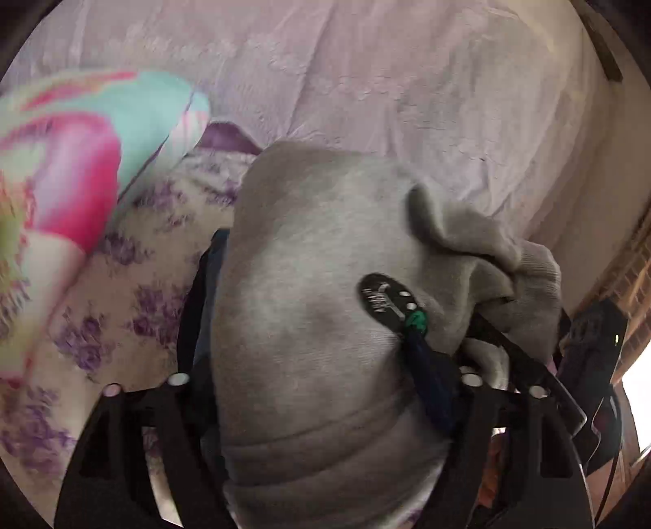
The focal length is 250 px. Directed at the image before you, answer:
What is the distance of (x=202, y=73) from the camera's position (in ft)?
0.878

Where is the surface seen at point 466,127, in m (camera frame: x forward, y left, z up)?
(0.337, -0.251, 0.246)

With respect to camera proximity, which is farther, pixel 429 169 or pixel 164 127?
pixel 429 169

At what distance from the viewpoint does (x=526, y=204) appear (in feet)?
1.476

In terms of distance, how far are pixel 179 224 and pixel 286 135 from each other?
0.238 m

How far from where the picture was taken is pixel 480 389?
62 millimetres

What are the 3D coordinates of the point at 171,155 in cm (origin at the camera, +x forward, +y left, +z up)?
(23.8, 18.3, 13.4)

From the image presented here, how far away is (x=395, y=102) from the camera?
0.329 m

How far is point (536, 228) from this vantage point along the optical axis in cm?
52.4

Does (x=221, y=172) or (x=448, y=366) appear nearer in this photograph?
(x=448, y=366)

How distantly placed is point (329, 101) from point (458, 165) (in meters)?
0.252

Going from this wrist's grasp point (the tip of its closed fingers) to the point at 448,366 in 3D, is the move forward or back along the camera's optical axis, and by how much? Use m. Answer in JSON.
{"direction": "back", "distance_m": 0.053}

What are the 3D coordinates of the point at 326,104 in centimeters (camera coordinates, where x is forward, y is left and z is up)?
(33.7, -0.4, 25.8)

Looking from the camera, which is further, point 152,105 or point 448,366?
point 152,105

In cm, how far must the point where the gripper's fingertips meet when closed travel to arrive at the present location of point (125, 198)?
21.1

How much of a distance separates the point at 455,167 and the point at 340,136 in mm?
214

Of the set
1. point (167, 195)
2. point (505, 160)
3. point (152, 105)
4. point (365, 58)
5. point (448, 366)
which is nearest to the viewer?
point (448, 366)

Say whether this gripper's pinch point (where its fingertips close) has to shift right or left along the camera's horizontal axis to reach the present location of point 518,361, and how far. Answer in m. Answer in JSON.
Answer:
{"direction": "right", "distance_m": 0.103}

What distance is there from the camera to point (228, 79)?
28.8 centimetres

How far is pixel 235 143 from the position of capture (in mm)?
369

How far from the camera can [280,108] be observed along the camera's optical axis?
1.117ft

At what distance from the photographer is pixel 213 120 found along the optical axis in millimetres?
336

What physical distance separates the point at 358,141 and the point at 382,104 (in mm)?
78

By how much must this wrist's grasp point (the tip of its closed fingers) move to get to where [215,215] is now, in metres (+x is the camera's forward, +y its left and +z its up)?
(0.145, 0.129, 0.097)

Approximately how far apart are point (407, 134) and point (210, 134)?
32.7cm

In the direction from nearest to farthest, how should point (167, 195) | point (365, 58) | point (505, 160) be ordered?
point (167, 195), point (365, 58), point (505, 160)

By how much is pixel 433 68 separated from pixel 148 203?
462mm
